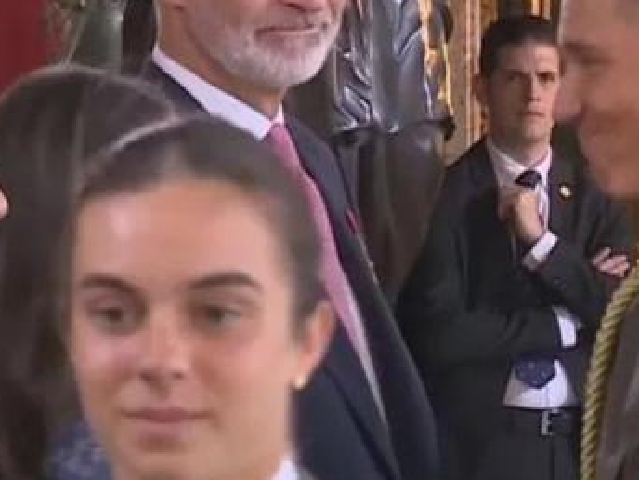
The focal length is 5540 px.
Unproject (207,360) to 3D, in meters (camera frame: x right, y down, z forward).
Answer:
(-0.07, 0.07, 3.42)

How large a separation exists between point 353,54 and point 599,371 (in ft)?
21.0

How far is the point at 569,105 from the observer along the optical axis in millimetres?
4815

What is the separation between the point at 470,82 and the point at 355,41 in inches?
81.3

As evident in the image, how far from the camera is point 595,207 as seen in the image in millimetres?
11534

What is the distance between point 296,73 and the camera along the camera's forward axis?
5.80 metres

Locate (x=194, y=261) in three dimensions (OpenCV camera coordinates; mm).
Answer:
(-78, 13, 3429)

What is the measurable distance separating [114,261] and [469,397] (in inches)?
301

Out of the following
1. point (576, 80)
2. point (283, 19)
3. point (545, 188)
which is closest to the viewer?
point (576, 80)

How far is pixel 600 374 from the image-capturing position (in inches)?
209

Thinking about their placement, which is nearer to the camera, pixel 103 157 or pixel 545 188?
pixel 103 157

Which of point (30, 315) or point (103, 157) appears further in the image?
point (30, 315)

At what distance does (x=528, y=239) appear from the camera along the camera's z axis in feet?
36.7

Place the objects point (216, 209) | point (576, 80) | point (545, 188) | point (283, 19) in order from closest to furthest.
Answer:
1. point (216, 209)
2. point (576, 80)
3. point (283, 19)
4. point (545, 188)

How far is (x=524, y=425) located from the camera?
11.1 metres

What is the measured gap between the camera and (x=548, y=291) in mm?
11105

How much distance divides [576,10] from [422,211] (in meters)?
6.84

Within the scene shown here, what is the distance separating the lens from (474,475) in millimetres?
11083

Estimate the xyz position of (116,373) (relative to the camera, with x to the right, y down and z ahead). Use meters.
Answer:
(-0.13, 0.08, 3.43)

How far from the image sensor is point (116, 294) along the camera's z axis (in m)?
3.45

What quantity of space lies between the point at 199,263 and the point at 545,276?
302 inches

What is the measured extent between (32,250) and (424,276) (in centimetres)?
633
